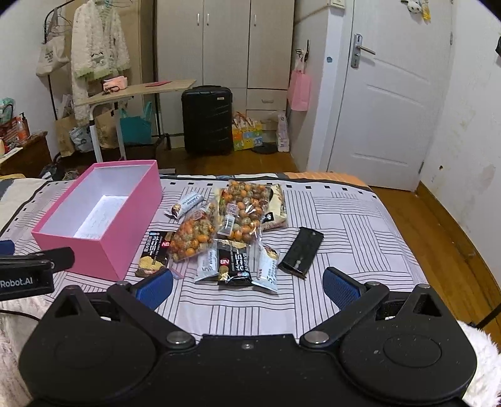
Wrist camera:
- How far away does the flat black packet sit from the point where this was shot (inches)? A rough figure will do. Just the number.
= 17
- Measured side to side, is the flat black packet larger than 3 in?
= Nope
